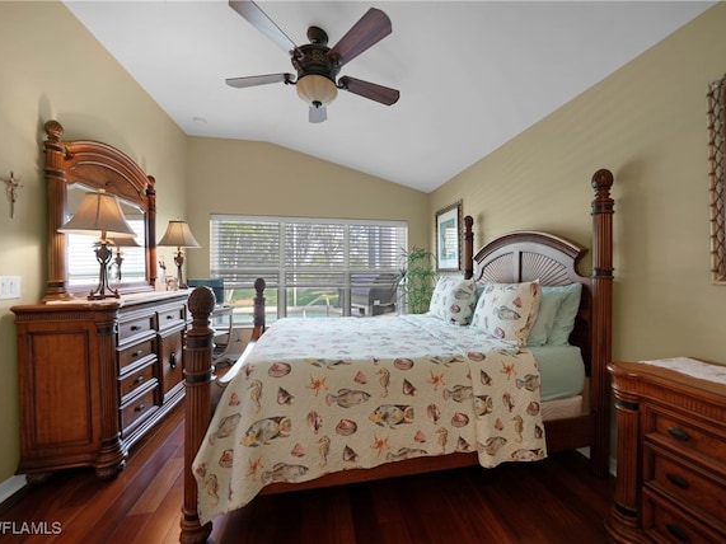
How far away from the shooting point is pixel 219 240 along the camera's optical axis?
14.2ft

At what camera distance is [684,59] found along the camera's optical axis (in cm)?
144

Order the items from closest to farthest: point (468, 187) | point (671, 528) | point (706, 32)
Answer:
point (671, 528) → point (706, 32) → point (468, 187)

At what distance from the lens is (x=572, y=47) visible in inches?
67.6

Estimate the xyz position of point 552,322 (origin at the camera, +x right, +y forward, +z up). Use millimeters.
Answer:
(1226, 1920, -323)

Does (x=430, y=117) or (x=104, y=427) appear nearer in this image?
(x=104, y=427)

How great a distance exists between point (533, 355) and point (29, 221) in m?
3.02

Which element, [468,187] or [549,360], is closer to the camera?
[549,360]

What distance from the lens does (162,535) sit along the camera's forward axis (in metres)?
1.47

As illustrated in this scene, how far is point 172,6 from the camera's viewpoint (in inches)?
83.1

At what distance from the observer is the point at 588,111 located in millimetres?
1978

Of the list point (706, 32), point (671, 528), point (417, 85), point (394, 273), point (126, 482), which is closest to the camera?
point (671, 528)

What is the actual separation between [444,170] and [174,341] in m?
3.40

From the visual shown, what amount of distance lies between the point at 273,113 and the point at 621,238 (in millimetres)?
3344

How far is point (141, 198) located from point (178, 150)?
1208mm

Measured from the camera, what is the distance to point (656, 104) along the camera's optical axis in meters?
1.57

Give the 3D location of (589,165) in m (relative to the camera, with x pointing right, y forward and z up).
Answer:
(1.52, 1.98, 0.71)

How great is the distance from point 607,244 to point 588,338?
1.96ft

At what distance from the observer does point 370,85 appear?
199cm

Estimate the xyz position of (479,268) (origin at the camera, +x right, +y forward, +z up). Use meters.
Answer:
(1.22, 3.12, 0.03)

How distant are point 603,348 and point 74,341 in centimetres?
305

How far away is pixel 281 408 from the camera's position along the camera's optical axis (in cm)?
140

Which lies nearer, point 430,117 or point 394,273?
point 430,117
